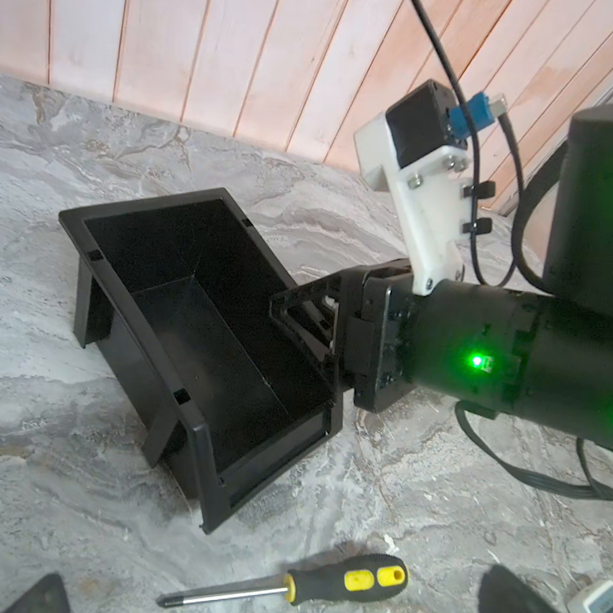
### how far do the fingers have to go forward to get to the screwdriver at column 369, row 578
104 mm.

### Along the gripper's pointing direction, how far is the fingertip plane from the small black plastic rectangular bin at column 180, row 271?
259 mm.

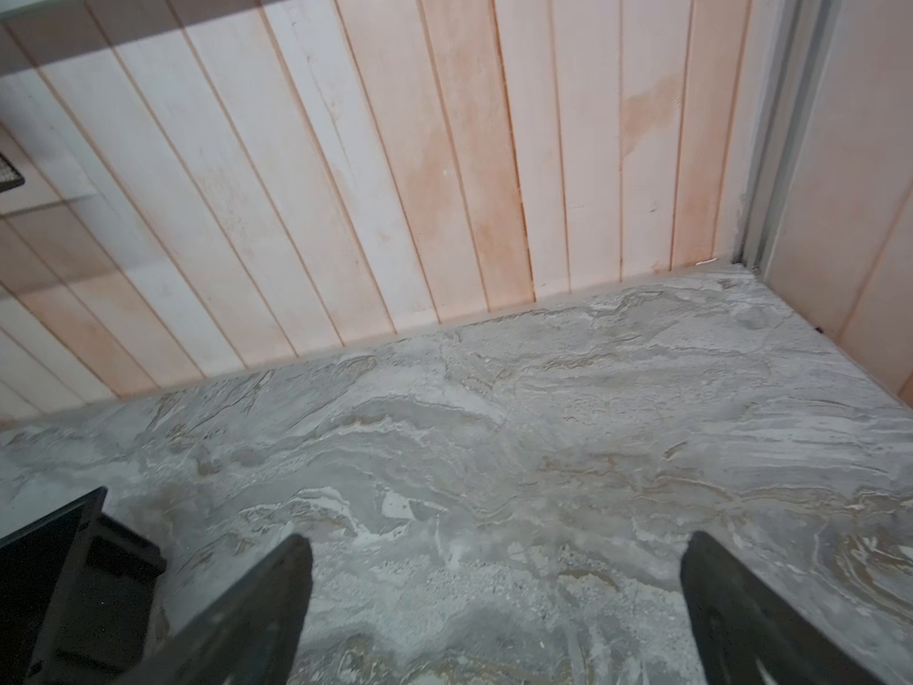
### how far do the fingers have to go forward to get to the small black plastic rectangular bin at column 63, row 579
94 mm.

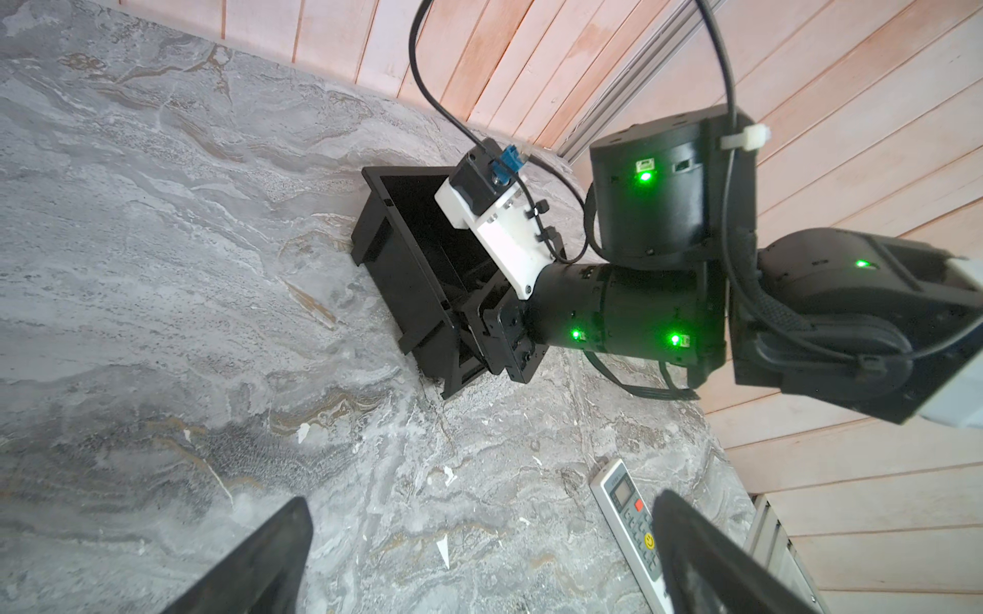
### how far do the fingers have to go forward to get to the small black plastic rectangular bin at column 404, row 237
197 mm.

